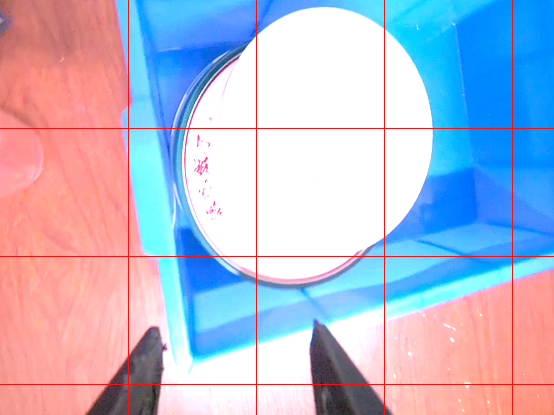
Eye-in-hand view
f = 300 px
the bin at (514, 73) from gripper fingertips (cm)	36.7
